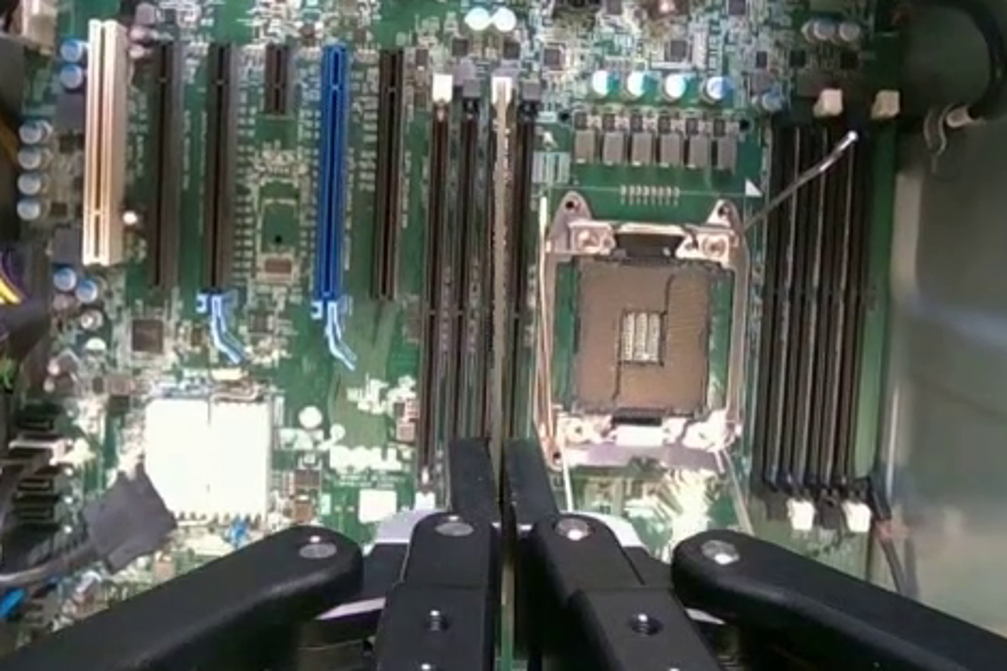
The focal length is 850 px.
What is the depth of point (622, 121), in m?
0.31
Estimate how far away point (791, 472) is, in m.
0.31
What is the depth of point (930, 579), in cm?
28.5
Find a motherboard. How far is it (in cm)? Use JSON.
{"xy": [371, 202], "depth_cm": 30.7}
